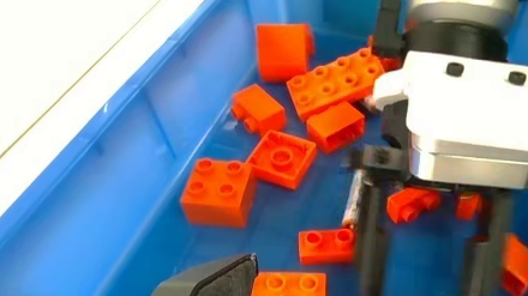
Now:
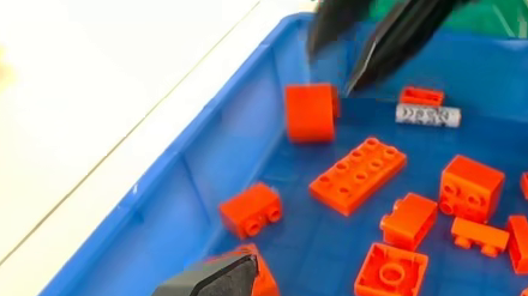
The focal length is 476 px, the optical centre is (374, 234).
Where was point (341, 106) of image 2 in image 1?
[316, 43]
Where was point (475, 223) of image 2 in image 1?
hidden
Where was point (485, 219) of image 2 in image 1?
hidden
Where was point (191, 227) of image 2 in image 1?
[154, 161]
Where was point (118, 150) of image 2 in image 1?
[84, 79]
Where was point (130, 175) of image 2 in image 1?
[96, 106]
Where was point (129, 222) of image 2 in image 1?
[86, 154]
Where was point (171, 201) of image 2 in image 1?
[132, 135]
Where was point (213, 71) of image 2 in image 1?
out of view
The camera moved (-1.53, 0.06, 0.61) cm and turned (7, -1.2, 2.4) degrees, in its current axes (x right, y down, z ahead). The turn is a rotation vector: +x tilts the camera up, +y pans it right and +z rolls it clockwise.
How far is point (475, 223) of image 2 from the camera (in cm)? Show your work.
Match in image 1: hidden, so can't triangulate
Depth: about 25.4 cm
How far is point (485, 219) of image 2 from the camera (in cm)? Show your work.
Match in image 1: hidden, so can't triangulate
Depth: about 26.3 cm
